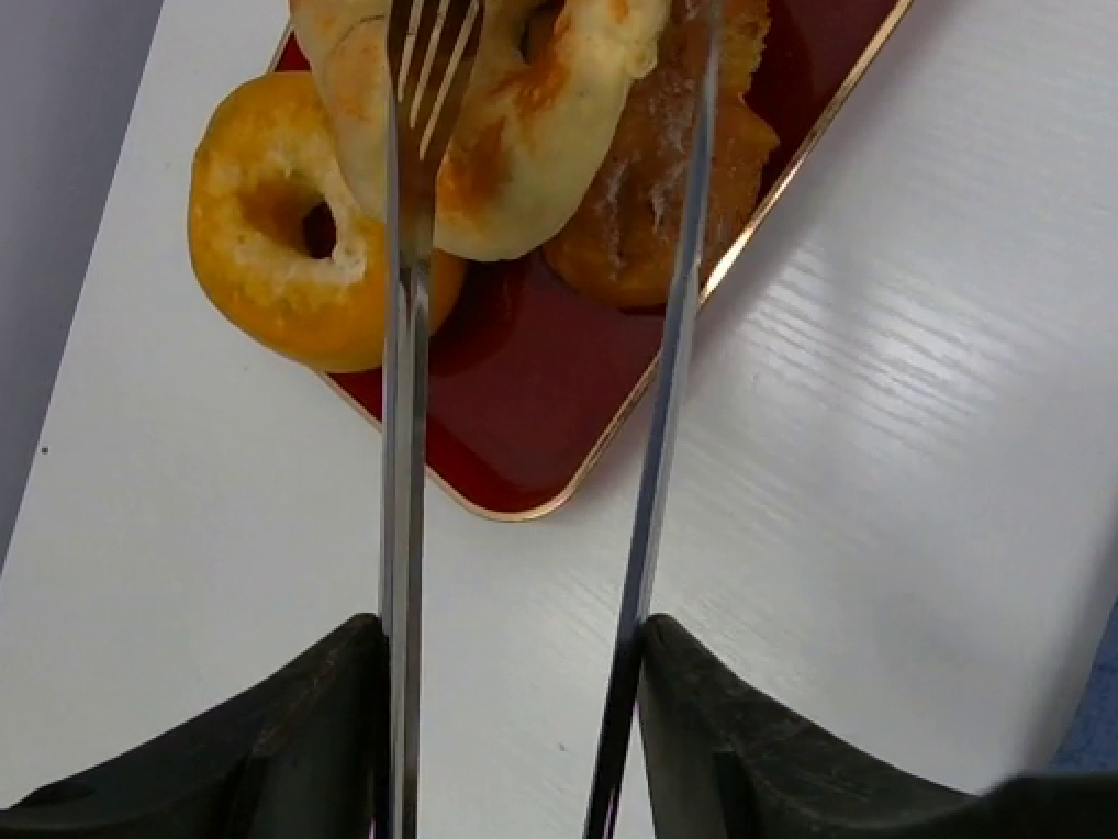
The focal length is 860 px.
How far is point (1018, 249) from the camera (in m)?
0.20
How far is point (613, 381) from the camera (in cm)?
25.2
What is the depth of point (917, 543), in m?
0.22
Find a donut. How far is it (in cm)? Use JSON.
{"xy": [286, 249], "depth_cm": 26.4}
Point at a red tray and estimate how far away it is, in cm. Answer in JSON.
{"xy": [539, 370], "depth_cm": 26.3}
